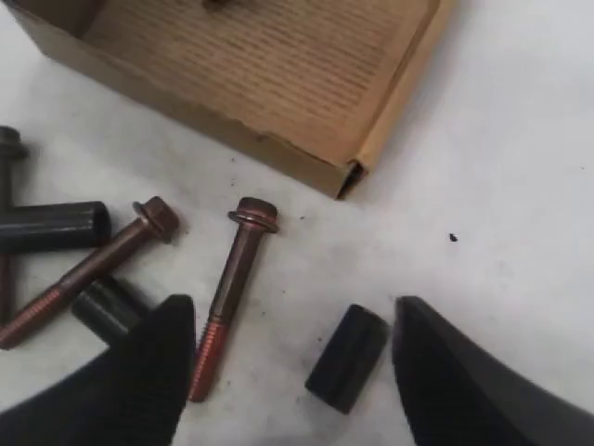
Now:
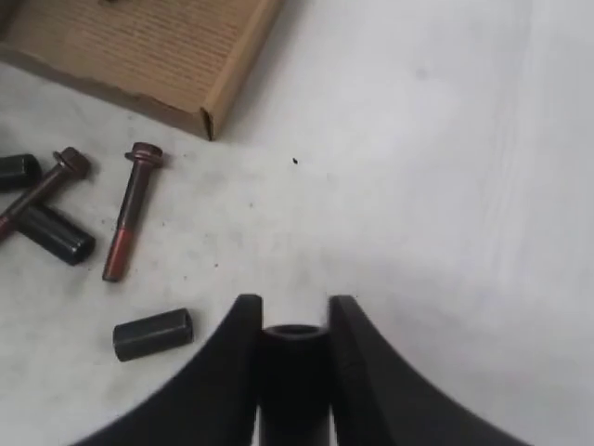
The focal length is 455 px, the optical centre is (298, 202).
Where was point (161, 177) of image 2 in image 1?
[268, 247]
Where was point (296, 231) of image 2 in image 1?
hidden
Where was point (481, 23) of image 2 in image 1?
out of view
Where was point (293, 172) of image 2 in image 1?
[451, 251]
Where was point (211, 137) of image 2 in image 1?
[340, 196]
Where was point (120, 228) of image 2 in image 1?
[213, 319]
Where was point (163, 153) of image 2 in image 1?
[278, 215]
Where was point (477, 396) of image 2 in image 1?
out of view
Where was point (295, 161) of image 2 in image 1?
[453, 237]
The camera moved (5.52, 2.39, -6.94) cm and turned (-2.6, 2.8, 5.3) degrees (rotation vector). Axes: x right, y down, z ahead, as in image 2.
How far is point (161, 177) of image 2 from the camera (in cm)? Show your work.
Match in image 1: (268, 247)
Lens distortion: small
Corrected for the turn = (268, 247) rotated by (2.6, -2.8, -5.3) degrees = (249, 230)
Shift in x = 249 - 161 = 88 px
Pixels from centre = 249 - 298 = -49 px
Depth = (focal length * move right - pixels from centre * move ahead) / shift = (455 * 5.52 - (-49) * (-6.94)) / 88 = (2511.6 - 340.06) / 88 = 2171.54 / 88 = 24.7 cm
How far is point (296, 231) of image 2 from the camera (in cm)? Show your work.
Match in image 1: hidden, so can't triangulate
Depth by eye ~ 24.2 cm
